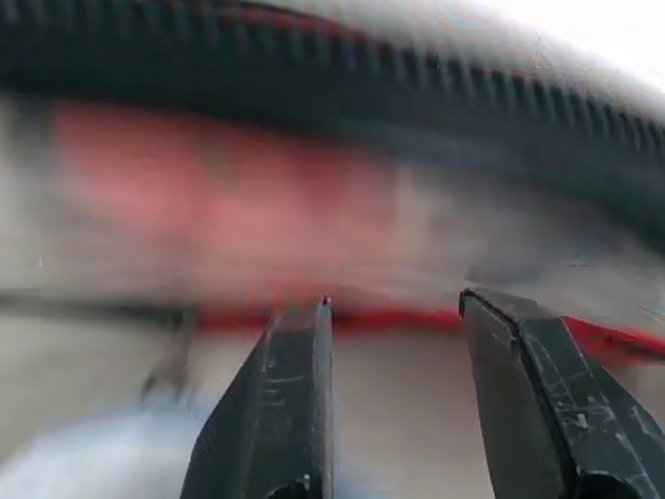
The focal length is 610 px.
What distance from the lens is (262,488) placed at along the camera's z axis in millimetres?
59

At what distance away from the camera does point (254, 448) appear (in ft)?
0.207

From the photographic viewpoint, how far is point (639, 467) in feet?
0.199

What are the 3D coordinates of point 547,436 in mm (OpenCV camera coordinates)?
(23, 20, 64)

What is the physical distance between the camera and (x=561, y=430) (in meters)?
0.064

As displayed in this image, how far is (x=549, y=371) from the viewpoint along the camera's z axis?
7.2 centimetres

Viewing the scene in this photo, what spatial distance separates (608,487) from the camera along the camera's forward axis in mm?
60

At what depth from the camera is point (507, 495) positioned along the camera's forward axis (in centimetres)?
7.6

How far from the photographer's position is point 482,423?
90 mm

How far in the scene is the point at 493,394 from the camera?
0.084m
